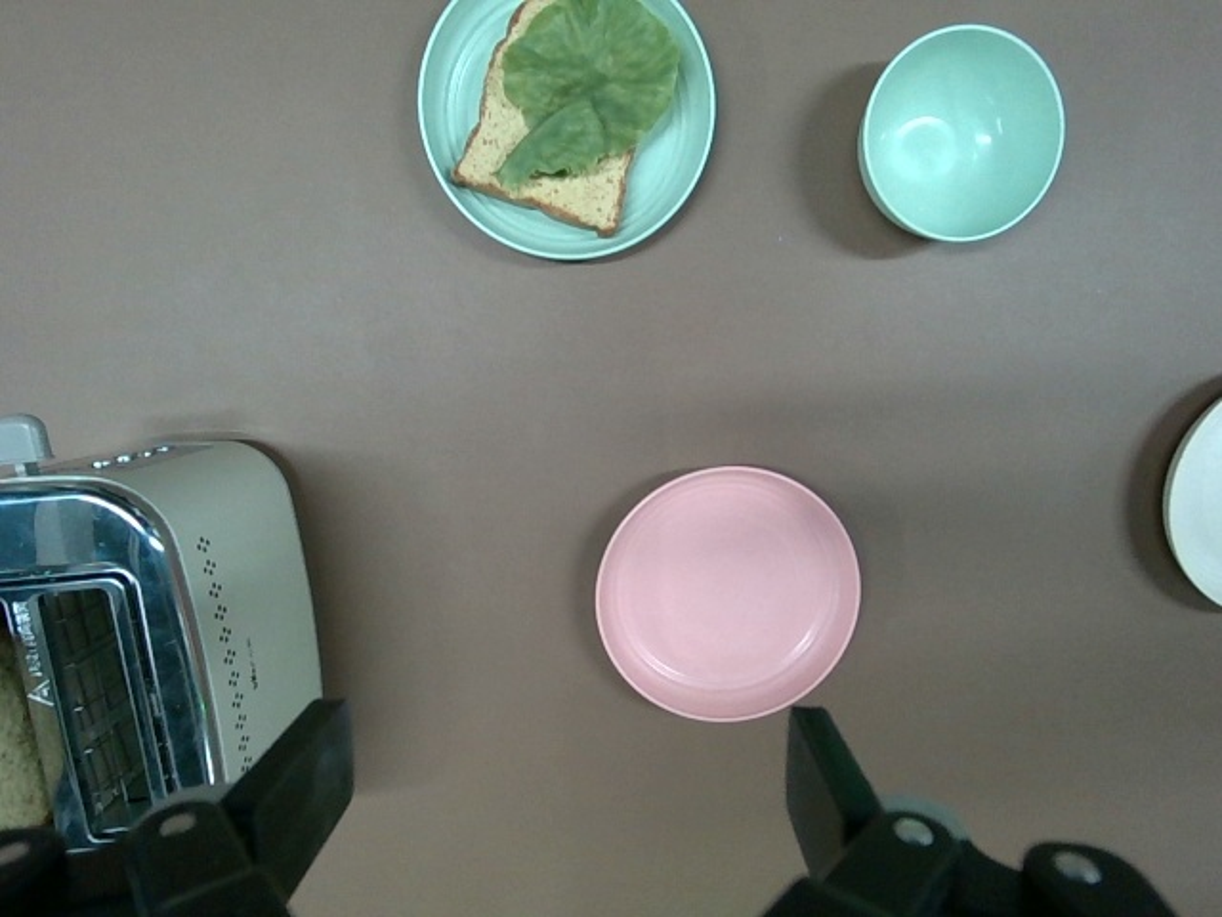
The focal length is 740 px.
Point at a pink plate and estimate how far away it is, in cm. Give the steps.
Location: (728, 600)
Opposite edges: (635, 687), (821, 500)
Apparent size = sqrt((821 - 635)**2 + (687 - 500)**2) = 264 px
True size ~ 19.8 cm
Distance from the camera = focal length * true size / apparent size = 740 * 19.8 / 264 = 55.5 cm
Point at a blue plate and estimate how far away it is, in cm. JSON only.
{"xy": [673, 157], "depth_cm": 51.2}
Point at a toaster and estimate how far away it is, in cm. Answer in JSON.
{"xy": [159, 610], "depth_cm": 37.8}
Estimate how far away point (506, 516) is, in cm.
55.4
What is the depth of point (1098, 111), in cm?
53.1
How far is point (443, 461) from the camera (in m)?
0.55
